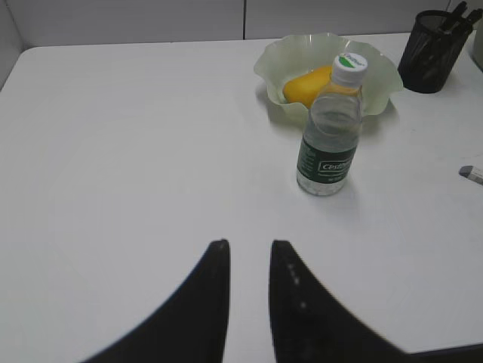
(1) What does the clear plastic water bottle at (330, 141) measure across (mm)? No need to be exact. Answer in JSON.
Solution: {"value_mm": 53}
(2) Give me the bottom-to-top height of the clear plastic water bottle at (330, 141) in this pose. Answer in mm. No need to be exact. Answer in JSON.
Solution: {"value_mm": 169}
